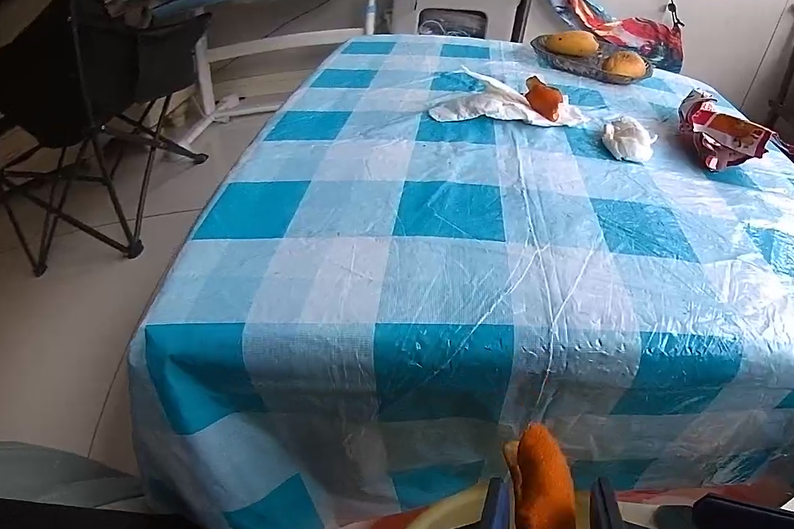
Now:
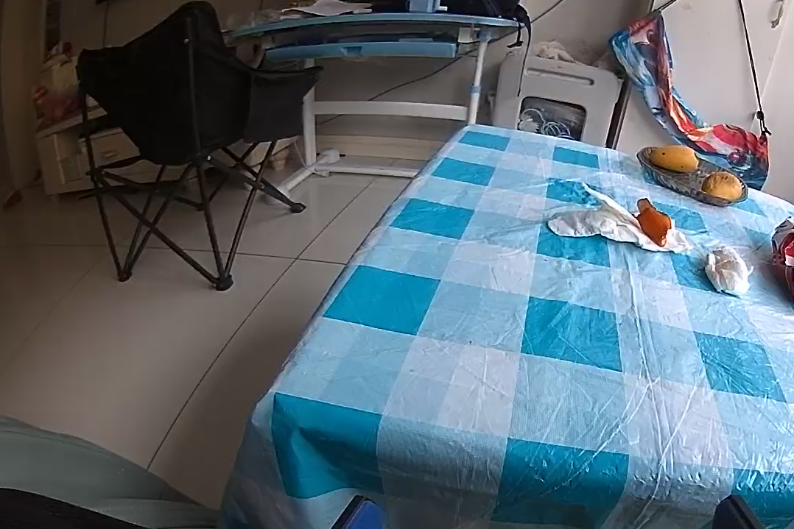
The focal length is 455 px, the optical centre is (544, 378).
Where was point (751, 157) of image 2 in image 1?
[664, 49]
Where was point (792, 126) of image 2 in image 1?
[708, 19]
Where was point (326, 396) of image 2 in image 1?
[191, 317]
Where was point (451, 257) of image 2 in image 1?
[324, 158]
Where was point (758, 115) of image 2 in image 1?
[669, 7]
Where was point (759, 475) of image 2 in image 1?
[672, 338]
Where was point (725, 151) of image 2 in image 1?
[635, 43]
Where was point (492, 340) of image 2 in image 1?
[362, 228]
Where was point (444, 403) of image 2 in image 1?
[308, 299]
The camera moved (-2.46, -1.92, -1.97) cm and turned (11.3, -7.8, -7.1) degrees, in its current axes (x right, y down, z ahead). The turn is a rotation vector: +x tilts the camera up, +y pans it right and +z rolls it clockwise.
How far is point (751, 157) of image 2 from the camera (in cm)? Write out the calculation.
Same point in image 1: (664, 49)
Lens distortion: too large to triangulate
Depth ~ 116.0 cm
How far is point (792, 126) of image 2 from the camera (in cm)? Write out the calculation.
Same point in image 1: (708, 19)
Lens distortion: too large to triangulate
Depth ~ 112.2 cm
